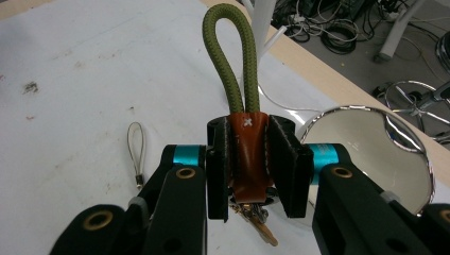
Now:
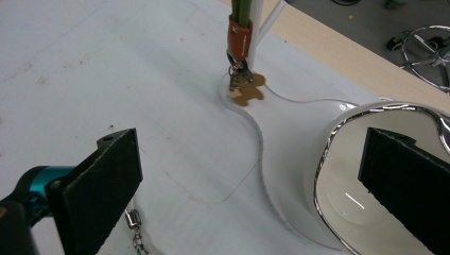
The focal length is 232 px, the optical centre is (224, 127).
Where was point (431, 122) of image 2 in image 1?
[381, 119]
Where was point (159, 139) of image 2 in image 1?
[171, 123]
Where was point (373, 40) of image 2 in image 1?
[360, 87]
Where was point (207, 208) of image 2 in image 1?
hidden
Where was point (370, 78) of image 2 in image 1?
[349, 101]
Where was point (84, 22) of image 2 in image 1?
[120, 26]
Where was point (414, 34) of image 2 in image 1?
[396, 86]
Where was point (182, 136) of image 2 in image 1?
[190, 123]
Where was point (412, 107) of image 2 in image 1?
[368, 108]
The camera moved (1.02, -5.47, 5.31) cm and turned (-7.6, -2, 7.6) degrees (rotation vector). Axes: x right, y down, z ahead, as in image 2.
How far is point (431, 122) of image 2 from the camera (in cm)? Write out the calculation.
Match in image 1: (381, 119)
Lens distortion: small
Without the rotation = (381, 119) rotated by (7.6, 2, -7.6) degrees = (392, 65)
Shift in y = 65 - 122 = -57 px
Pixels from centre = 65 - 127 = -62 px
Depth = (focal length × move down - pixels from centre × move ahead) / shift = (232 × (-5.47) - (-62) × 5.31) / (-57) = (-1269.04 - (-329.22)) / (-57) = -939.82 / (-57) = 16.5 cm
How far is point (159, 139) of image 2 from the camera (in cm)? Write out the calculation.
Match in image 1: (171, 123)
Lens distortion: small
Without the rotation = (171, 123) rotated by (7.6, 2, -7.6) degrees = (177, 99)
Shift in y = 99 - 139 = -40 px
Pixels from centre = 99 - 127 = -28 px
Depth = (focal length × move down - pixels from centre × move ahead) / shift = (232 × (-5.47) - (-28) × 5.31) / (-40) = (-1269.04 - (-148.68)) / (-40) = -1120.36 / (-40) = 28.0 cm
